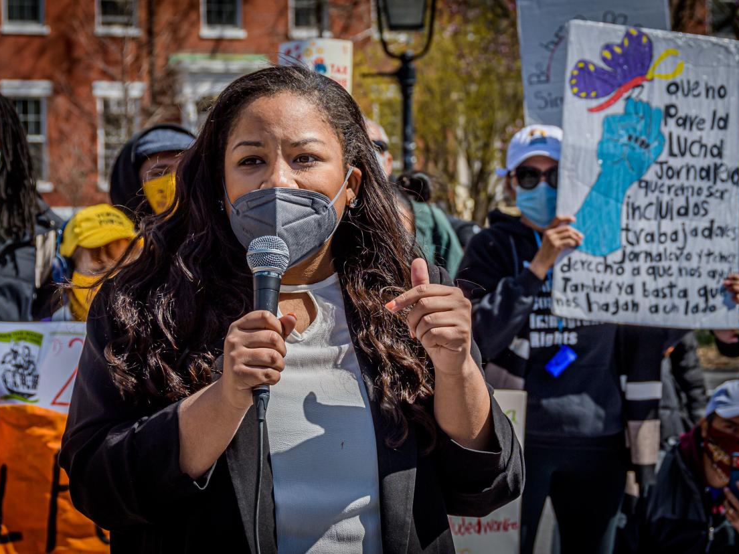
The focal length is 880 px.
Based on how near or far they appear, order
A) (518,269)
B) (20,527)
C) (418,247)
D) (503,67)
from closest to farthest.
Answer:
(418,247) → (20,527) → (518,269) → (503,67)

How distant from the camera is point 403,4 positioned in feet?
24.4

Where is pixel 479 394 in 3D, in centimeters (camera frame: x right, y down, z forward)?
(23, 24, 181)

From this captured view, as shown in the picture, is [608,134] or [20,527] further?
[608,134]

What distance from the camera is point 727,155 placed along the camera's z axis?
3932 mm

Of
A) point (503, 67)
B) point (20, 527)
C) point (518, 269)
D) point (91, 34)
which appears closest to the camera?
point (20, 527)

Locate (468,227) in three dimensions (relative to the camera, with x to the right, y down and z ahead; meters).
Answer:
(0.60, -0.30, 5.32)

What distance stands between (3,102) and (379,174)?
2500mm

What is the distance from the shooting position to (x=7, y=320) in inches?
135

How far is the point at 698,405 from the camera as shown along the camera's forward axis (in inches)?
229

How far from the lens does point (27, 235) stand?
12.3 feet

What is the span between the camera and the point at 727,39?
3.93 m

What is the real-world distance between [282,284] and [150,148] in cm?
215

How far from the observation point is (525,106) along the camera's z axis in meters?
4.80

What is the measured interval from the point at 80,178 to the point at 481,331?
67.8ft

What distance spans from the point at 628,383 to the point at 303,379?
2.25 metres

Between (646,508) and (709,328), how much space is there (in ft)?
3.43

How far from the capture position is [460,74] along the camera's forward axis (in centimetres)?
1713

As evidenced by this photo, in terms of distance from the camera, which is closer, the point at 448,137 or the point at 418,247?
the point at 418,247

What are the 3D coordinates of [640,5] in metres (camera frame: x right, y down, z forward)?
(1.49, -1.49, 4.86)

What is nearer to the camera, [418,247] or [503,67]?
[418,247]

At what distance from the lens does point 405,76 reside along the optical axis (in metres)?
7.86

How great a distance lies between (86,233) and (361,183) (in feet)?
5.43
